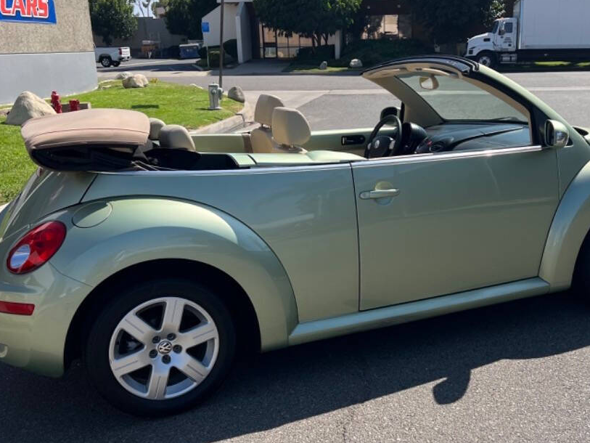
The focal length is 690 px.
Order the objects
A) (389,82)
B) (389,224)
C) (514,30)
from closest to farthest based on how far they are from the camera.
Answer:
(389,224) → (389,82) → (514,30)

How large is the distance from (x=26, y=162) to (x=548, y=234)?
24.5 ft

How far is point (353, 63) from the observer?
19.0 ft

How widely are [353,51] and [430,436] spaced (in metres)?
44.8

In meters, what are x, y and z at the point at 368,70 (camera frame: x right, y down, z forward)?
(0.52, -1.07, 4.90)

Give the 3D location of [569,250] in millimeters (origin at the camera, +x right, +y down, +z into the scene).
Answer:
(1629, 169, 3985)

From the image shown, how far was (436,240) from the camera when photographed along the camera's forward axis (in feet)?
12.0

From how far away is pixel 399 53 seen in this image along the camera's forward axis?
43603mm

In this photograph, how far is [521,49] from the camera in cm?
3693

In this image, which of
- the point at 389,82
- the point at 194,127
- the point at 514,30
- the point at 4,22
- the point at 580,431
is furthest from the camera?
the point at 514,30

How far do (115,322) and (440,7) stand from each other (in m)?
43.6

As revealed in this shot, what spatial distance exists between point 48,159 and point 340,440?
71.6 inches

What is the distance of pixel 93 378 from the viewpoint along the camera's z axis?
124 inches

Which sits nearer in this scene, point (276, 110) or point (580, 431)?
point (580, 431)

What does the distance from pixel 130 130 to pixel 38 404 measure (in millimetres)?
1434

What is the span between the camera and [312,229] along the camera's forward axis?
339 cm

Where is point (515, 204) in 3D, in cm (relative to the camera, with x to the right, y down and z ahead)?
(126, -10, 386)

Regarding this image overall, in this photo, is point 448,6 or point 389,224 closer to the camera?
point 389,224

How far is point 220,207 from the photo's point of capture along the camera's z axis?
10.8 ft

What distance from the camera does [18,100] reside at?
1282 centimetres

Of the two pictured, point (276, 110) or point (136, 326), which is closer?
point (136, 326)

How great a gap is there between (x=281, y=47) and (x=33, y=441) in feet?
171

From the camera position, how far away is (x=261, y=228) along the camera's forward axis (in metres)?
3.32
